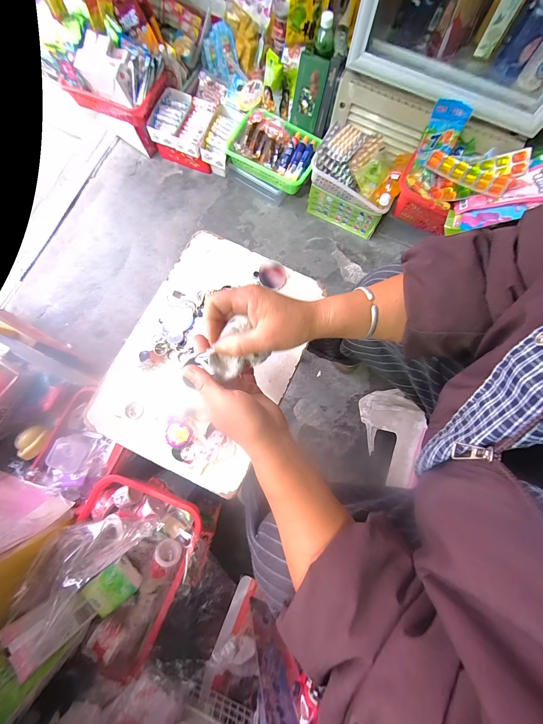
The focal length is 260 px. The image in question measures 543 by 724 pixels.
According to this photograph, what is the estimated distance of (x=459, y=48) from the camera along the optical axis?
28.03 inches

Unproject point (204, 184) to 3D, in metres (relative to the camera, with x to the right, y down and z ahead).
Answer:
(-0.235, -0.622, 0.913)

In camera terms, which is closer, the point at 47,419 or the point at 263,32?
the point at 47,419

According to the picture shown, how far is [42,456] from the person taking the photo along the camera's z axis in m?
0.49

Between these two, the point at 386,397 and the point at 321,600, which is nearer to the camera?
the point at 321,600

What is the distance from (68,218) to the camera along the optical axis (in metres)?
0.86

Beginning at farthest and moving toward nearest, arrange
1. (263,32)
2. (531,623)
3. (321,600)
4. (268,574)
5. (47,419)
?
(263,32) > (47,419) > (268,574) > (321,600) > (531,623)

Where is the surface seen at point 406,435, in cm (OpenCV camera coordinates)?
(26.6, 14.4, 51.4)

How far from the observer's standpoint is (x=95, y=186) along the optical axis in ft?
2.86

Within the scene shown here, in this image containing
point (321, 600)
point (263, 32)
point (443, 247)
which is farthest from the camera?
point (263, 32)

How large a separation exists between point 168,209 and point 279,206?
380mm

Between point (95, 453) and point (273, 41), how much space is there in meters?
1.22

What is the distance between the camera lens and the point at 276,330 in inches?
9.84

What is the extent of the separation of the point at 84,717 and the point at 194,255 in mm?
682

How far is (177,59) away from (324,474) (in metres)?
1.30

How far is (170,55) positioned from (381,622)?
130.2 centimetres

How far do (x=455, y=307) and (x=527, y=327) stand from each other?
2.73 inches

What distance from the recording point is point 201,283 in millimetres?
390

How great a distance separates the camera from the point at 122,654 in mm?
389

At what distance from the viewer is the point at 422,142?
702mm

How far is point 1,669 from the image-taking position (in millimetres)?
318

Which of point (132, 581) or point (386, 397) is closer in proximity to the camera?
point (132, 581)

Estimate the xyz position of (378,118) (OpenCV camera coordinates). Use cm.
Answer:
(30.1, -68.7, 73.7)
